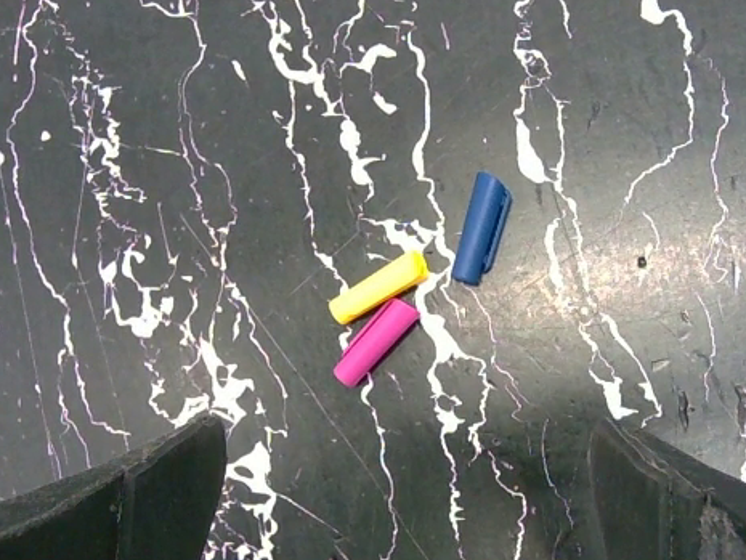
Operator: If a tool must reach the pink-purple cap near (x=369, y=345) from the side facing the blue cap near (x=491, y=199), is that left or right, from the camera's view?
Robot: right
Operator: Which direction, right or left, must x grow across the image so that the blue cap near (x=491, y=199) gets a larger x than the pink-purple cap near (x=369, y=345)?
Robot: right
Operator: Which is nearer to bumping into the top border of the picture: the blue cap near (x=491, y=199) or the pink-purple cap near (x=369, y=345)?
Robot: the blue cap
